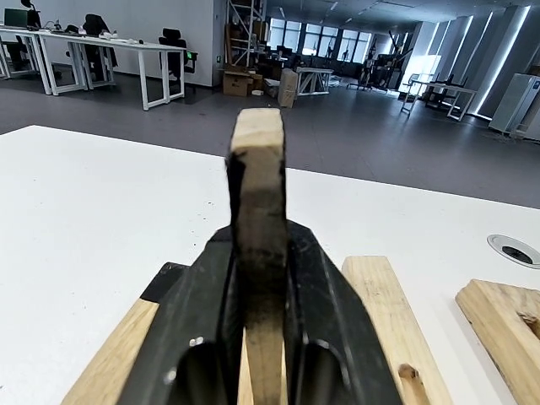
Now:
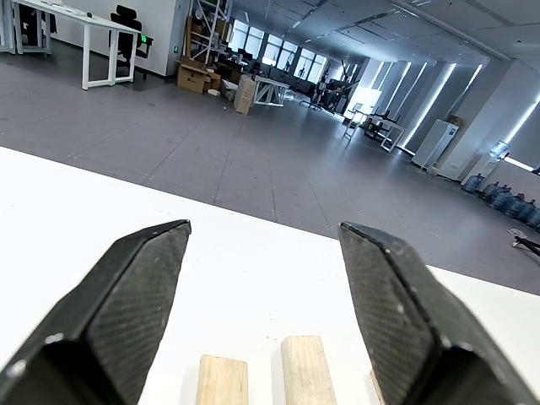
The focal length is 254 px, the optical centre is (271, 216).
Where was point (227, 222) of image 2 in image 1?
hidden
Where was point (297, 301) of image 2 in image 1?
[356, 232]
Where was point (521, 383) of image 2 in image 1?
on the gripper
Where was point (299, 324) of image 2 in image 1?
[361, 251]
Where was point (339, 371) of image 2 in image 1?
[417, 297]
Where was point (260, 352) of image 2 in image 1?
hidden
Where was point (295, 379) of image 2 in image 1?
[359, 291]
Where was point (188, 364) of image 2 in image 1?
hidden
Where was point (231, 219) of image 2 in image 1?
hidden
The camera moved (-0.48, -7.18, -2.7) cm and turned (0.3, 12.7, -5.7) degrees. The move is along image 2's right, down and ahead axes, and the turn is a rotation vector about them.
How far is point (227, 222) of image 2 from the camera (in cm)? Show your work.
Same point in image 1: hidden, so can't triangulate
Depth by eye ≈ 35.3 cm
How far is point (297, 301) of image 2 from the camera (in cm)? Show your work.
Same point in image 1: (356, 232)
Lens distortion: small
With the camera's turn undone = (356, 232) rotated by (-0.3, -12.7, 5.7) degrees = (295, 238)
Disparity in y = 238 - 301 = -63 px
Pixels from centre = 238 - 216 = 22 px
Depth = (focal length * move down - pixels from centre * move ahead) / disparity = (254 * (-7.18) - 22 * (-2.7)) / (-63) = (-1823.72 - (-59.4)) / (-63) = -1764.32 / (-63) = 28.0 cm
